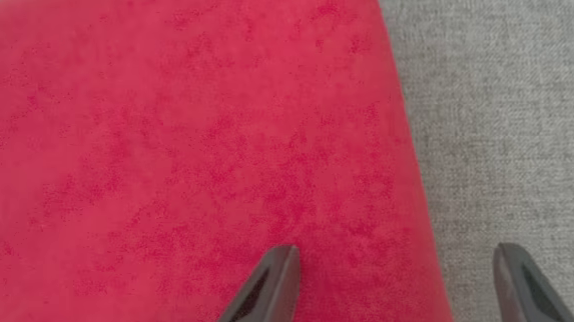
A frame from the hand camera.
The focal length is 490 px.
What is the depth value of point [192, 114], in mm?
Roughly 132 mm from the viewpoint.
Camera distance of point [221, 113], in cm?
13.0 cm.
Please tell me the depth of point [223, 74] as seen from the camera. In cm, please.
Around 13.2 cm.
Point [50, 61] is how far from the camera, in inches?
The camera is 5.7 in from point [50, 61].
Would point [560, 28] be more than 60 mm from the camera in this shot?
yep
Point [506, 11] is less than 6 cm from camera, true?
nope
